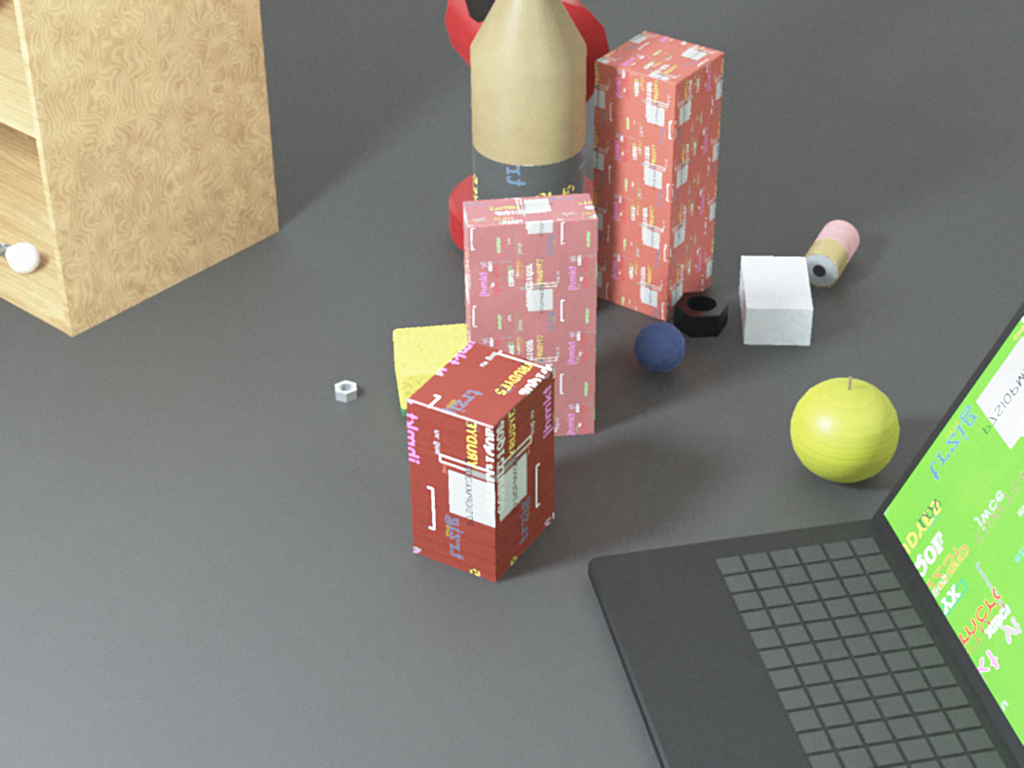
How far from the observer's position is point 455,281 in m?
1.65

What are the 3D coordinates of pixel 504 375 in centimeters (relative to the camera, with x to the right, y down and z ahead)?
(-0.5, -0.6, 129.4)

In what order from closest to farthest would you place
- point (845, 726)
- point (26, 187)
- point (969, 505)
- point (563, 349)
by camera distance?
point (845, 726) → point (969, 505) → point (563, 349) → point (26, 187)

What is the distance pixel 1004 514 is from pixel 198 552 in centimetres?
54.1

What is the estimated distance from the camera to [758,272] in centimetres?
158.8

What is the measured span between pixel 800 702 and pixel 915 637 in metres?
0.10

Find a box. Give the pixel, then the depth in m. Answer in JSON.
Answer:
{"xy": [482, 459], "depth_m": 1.264}

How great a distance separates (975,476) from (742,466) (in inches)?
8.08

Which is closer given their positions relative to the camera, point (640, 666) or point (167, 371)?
point (640, 666)

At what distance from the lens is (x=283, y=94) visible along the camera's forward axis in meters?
1.95

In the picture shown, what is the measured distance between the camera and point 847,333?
1.57 m

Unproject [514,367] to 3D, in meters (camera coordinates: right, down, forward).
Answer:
(0.002, -0.011, 1.302)

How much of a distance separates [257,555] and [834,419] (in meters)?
0.41

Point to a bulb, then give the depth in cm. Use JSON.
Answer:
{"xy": [20, 256], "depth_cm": 163.5}

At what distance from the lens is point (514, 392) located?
1.28 metres

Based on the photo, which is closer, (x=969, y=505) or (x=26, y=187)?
(x=969, y=505)

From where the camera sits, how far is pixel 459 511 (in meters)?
1.30

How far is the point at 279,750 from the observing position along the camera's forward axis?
3.892 feet

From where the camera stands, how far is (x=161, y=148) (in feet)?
5.18
